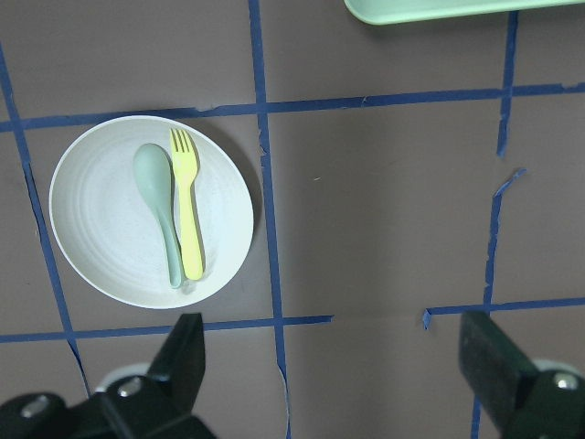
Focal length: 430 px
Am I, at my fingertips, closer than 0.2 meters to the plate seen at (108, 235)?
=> No
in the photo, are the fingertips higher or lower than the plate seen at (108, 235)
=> Lower
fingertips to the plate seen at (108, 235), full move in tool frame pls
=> 0.220 meters to the left, 0.039 meters down and 0.284 meters forward
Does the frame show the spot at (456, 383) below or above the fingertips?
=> Below
